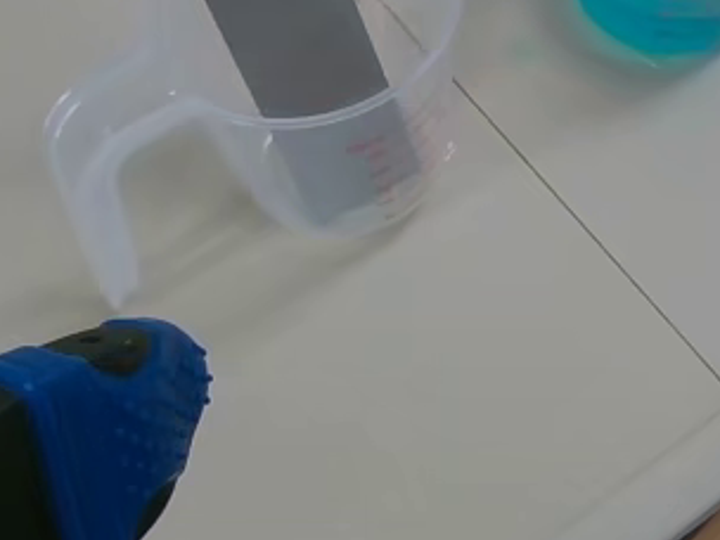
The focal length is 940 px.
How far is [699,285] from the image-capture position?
0.310 meters

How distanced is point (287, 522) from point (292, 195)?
0.346ft

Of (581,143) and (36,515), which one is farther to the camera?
(581,143)

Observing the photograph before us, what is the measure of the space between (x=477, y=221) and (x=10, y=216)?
164mm

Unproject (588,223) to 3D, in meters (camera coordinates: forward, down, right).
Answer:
(0.325, -0.016, 0.081)

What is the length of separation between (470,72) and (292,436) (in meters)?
0.156

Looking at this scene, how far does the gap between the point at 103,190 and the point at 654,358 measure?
180 millimetres

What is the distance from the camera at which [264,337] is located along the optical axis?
12.45 inches

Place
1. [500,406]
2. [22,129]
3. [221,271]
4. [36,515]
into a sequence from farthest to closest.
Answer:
[22,129] → [221,271] → [500,406] → [36,515]

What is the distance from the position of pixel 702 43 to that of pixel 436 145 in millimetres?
113

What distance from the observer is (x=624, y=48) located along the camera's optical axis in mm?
360

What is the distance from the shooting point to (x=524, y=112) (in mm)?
350

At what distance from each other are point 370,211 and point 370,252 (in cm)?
1.4

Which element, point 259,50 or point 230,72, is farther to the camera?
point 230,72

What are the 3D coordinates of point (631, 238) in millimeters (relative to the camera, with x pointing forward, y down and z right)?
(321, -11, 96)

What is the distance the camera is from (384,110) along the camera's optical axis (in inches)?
11.17

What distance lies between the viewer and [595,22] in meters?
0.364

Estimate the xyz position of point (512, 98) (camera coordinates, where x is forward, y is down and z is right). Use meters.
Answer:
(0.353, -0.065, 0.058)

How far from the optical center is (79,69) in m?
0.377

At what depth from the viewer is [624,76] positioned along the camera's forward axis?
1.160 ft

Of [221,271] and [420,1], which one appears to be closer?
[221,271]

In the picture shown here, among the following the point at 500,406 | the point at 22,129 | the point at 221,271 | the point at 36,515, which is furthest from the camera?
the point at 22,129

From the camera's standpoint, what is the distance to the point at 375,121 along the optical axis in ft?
0.934
